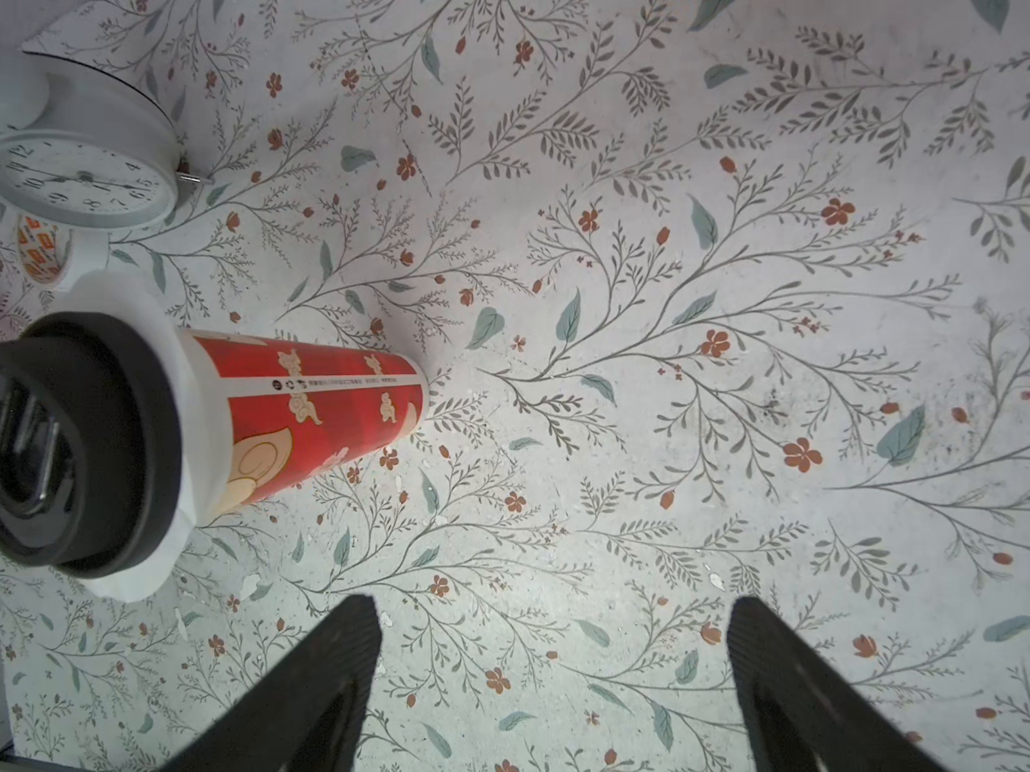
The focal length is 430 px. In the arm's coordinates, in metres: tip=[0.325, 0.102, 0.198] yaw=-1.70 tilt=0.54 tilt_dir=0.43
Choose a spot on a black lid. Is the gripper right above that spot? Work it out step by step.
Black lid: at (70, 424)
Going straight down, the gripper lands at: (645, 461)
Offset right in the image ≈ -0.155 m
Offset up in the image ≈ 0.035 m
Image right, in the arm's axes = (cos(yaw), sin(yaw)) = (cos(-1.70), sin(-1.70)) = (-0.129, -0.992)
Image up, in the arm's axes = (-sin(yaw), cos(yaw)) = (0.992, -0.129)
Move = offset right × image right + offset up × image up = -0.155 × (-0.129, -0.992) + 0.035 × (0.992, -0.129) = (0.055, 0.149) m
Target = tip + move = (0.325, 0.102) + (0.055, 0.149) = (0.380, 0.251) m
Distance to move = √(0.055² + 0.149²) = 0.159 m
Lined up (within 0.02 m)? 0.159 ≥ 0.02, so no
